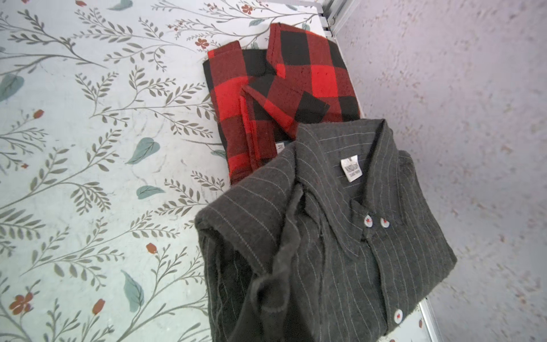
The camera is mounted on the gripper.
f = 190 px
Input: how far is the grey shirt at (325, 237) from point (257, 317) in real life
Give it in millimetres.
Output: 90 mm
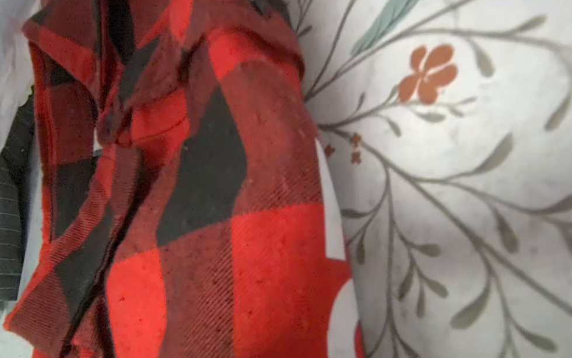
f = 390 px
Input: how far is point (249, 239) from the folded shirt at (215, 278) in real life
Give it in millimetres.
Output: 13 mm
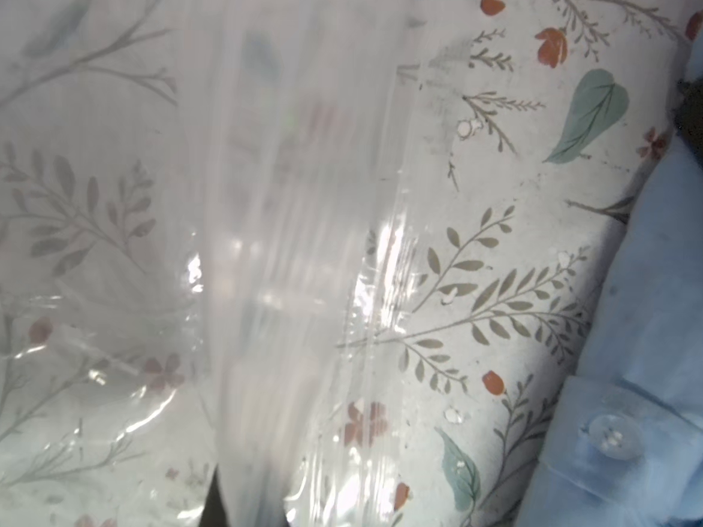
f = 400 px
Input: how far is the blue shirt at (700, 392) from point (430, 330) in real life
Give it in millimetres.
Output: 77 mm
